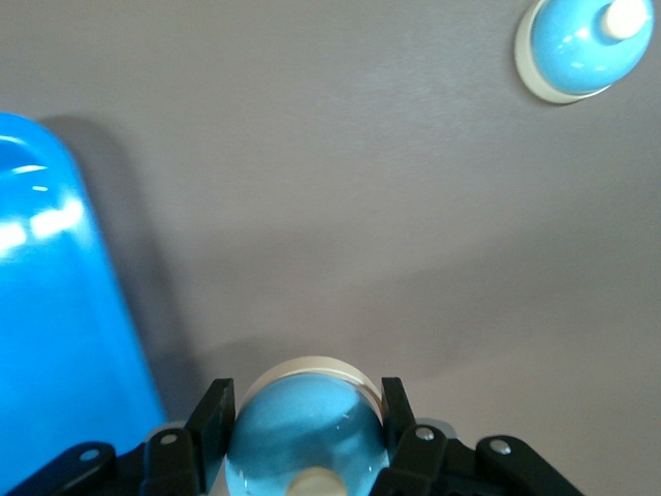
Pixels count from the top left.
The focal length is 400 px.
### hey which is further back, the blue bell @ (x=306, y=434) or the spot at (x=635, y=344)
The more distant is the spot at (x=635, y=344).

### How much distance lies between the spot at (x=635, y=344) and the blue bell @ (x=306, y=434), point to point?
Around 0.257 meters, point to point.

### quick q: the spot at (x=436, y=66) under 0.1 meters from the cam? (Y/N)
N

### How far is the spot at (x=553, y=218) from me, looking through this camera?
Around 0.251 meters.

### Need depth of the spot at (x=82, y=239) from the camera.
About 0.205 meters.

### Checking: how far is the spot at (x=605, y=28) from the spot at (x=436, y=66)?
Estimated: 0.083 meters.

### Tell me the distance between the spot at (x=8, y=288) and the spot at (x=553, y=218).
~0.334 meters

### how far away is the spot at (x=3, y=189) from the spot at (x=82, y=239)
Around 0.068 meters.

